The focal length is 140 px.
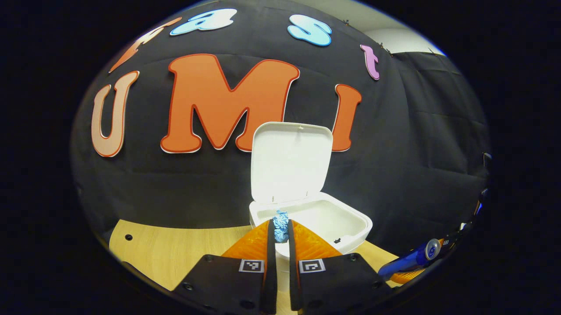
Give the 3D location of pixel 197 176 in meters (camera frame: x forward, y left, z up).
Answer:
(0.358, 0.239, -0.053)

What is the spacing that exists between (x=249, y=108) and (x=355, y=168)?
1.798 ft

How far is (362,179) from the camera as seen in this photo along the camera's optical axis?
635 mm

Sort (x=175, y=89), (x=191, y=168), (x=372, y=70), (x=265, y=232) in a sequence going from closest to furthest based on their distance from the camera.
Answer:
1. (x=265, y=232)
2. (x=175, y=89)
3. (x=191, y=168)
4. (x=372, y=70)

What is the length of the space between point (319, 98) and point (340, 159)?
11.33 inches

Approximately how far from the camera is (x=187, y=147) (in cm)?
30.8

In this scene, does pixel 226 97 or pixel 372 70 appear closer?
pixel 226 97

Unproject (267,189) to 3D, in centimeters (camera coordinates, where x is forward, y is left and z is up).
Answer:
(29.6, 2.7, -7.1)

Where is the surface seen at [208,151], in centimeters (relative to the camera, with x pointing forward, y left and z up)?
(34.3, 19.1, 2.8)

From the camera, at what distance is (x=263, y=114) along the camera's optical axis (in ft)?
1.168

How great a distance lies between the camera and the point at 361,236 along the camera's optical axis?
0.576 feet

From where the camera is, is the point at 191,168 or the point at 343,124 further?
the point at 343,124

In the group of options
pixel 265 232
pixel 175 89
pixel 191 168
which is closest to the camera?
pixel 265 232

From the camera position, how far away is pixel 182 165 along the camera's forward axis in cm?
32.4

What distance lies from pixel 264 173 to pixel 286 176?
52 mm

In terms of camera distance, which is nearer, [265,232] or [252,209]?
[265,232]

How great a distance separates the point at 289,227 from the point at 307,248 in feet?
0.128

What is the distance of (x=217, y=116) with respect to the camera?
0.309 meters

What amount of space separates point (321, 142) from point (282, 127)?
0.105 m

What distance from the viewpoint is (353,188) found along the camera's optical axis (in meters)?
0.646

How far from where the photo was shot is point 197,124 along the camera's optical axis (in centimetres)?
29.8

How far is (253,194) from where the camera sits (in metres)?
0.288

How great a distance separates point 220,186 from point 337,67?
0.643 meters
